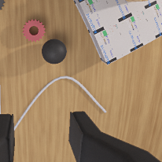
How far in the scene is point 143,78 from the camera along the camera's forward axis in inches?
17.49

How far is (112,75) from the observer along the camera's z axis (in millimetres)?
425

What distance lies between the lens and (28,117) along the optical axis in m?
0.413

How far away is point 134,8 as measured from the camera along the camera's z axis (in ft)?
1.183

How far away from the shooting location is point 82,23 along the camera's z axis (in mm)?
381
